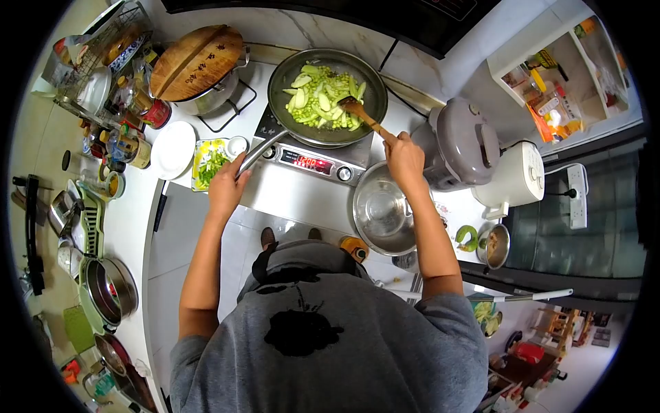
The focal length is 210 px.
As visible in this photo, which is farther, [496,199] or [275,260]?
[496,199]

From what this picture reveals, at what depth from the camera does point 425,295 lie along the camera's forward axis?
0.372 metres

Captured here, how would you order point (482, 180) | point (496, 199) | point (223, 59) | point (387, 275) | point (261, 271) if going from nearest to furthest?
point (261, 271) → point (223, 59) → point (482, 180) → point (496, 199) → point (387, 275)

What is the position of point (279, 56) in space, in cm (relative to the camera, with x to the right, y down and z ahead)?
(-20.2, -54.6, 68.5)

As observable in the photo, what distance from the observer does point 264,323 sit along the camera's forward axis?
0.738ft

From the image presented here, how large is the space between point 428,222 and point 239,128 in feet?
1.924

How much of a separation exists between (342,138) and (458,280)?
1.544ft

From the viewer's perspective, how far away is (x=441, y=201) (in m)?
0.706

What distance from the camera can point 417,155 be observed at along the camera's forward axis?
0.393 metres

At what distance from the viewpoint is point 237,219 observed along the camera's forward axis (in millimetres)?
1364

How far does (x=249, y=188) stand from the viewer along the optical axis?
0.622m

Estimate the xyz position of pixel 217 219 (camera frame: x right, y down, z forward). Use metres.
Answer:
(-0.223, 0.047, 0.371)

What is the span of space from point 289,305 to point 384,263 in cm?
134.7

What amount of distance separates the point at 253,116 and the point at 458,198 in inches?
31.82

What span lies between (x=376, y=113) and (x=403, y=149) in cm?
24.8

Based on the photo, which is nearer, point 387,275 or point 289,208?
point 289,208

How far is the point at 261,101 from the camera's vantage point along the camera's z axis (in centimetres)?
63.9

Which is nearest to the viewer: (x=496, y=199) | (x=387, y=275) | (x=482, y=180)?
(x=482, y=180)

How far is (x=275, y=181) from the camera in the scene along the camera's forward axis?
638 mm

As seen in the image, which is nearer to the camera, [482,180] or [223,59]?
[223,59]

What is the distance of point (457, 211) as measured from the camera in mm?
716

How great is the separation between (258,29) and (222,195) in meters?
0.698

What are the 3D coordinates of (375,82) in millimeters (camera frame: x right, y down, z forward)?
(137, -343, 566)
